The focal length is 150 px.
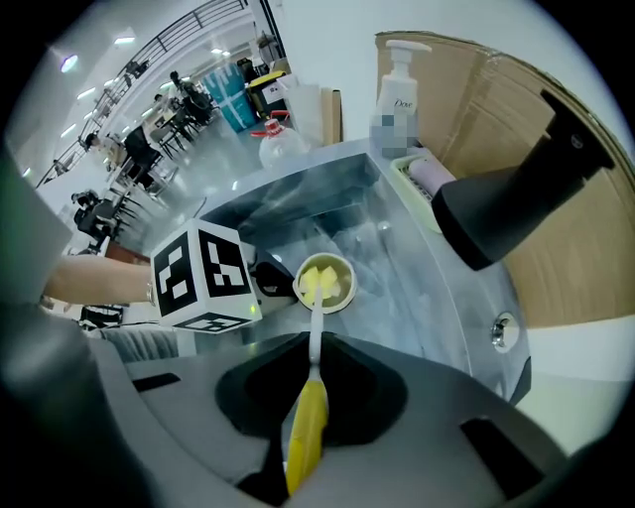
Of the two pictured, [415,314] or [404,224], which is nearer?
[404,224]

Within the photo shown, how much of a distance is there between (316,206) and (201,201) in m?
0.256

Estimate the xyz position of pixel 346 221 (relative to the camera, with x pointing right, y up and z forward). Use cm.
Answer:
(6.6, 8.4, 33.6)

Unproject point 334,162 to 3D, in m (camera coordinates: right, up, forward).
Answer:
(0.028, 0.166, 0.231)

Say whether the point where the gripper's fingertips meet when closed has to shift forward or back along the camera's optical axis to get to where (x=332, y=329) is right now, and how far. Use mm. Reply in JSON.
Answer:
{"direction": "forward", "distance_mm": 151}

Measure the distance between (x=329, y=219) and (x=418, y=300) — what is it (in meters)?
0.246

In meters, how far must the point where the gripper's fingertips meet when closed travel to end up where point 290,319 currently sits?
0.186

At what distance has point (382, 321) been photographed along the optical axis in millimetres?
251

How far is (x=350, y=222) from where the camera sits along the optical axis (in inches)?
13.12

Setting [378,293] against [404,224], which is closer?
[404,224]

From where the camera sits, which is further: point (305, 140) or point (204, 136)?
point (204, 136)

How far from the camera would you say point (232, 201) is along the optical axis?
0.247 meters

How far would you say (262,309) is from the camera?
0.563ft

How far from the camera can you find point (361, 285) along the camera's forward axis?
0.281m

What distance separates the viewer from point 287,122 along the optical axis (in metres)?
1.238

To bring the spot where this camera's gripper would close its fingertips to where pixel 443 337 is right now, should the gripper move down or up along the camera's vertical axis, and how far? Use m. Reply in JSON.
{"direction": "down", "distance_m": 0.056}

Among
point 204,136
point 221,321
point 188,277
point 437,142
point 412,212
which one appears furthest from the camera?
point 204,136

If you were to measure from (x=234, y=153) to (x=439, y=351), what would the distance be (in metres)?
2.165

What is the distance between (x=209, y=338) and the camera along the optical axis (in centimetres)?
20.1

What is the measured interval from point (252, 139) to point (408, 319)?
7.042 ft

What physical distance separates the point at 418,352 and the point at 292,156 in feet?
2.693

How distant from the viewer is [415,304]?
8.84 inches

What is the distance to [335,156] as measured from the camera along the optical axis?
9.07 inches

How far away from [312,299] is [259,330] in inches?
6.32

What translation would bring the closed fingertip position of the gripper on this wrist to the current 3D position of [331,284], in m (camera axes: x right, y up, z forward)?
(0.026, 0.017, 0.100)

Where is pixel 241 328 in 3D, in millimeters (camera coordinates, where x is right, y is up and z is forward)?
(-163, -150, 280)

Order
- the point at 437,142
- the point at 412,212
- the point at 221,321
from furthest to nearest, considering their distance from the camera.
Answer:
the point at 437,142 > the point at 412,212 > the point at 221,321
